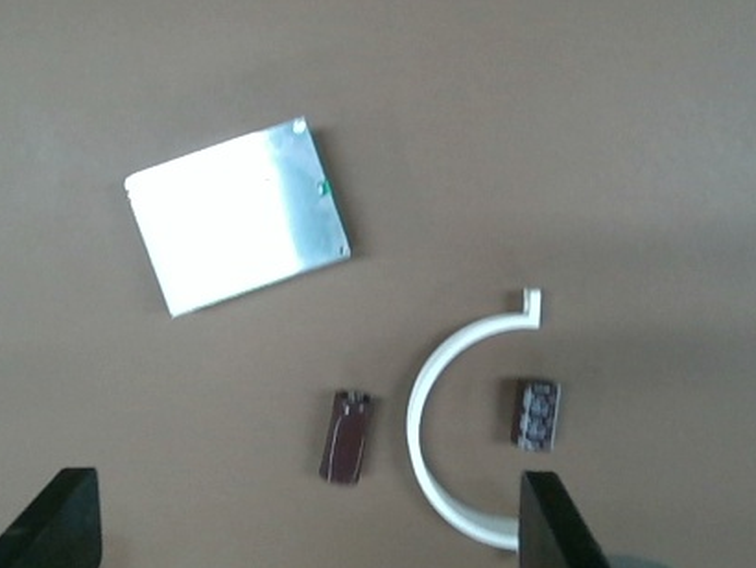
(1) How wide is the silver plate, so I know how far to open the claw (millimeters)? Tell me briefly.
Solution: The silver plate: about 132mm.
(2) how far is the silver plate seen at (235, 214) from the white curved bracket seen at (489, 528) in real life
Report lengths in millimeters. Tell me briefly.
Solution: It's about 288mm.
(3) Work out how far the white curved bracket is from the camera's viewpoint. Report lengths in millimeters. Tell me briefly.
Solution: It's about 513mm away.
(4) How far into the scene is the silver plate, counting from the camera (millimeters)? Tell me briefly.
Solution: Its depth is about 484mm.
